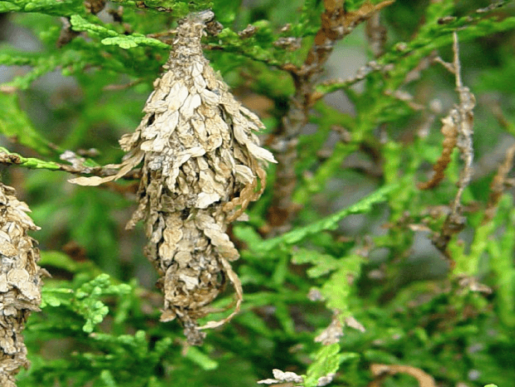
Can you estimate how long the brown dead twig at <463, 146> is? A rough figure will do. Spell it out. Four centimetres
